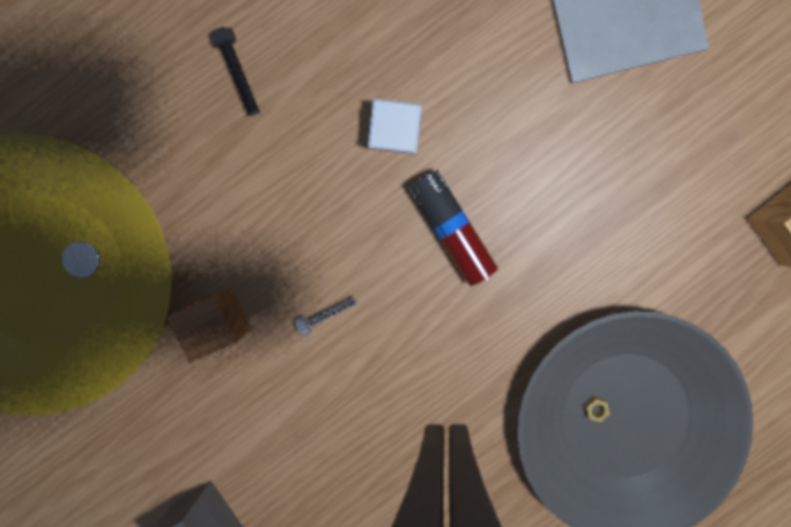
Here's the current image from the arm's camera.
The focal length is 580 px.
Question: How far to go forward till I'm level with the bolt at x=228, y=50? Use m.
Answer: 0.208

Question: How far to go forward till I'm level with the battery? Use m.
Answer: 0.201

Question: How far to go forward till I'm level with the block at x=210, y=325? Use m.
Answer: 0.188

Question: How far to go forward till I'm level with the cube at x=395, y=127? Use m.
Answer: 0.194

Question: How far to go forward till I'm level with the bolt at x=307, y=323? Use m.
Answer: 0.210

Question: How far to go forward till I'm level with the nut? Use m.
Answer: 0.217

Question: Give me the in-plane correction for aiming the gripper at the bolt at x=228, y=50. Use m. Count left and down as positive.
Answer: 0.126, -0.132

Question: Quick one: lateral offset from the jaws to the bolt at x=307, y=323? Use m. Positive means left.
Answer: 0.084

